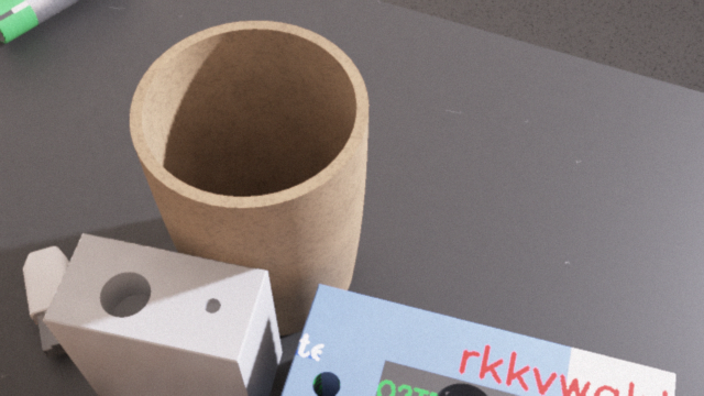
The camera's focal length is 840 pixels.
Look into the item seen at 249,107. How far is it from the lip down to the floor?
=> around 9cm
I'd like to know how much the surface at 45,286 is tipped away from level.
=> around 0°
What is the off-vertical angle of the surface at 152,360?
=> around 0°
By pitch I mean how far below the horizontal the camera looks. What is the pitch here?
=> around 57°
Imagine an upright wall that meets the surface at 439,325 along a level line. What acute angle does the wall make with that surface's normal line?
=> around 0°
